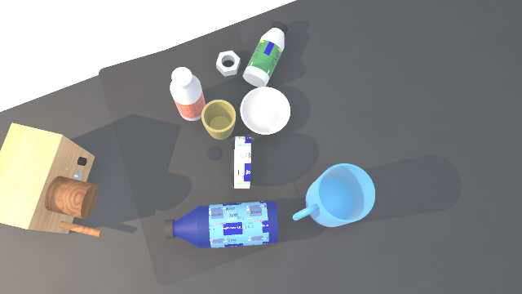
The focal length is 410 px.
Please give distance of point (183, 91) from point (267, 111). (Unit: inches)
7 inches

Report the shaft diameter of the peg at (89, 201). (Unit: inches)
2 inches

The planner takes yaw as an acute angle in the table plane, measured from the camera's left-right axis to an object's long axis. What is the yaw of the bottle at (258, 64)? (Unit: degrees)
66°

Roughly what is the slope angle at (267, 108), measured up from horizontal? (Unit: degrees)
1°

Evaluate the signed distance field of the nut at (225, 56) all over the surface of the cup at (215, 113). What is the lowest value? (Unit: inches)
3 inches

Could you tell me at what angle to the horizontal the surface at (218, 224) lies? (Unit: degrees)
2°

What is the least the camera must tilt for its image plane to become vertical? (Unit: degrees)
75°

